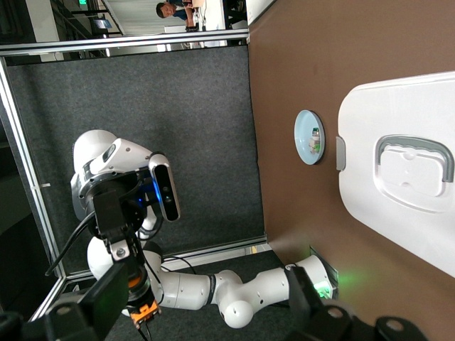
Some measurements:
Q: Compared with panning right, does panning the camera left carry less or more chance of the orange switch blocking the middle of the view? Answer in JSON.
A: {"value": "more"}
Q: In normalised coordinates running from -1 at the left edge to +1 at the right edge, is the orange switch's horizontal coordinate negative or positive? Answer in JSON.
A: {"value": "negative"}
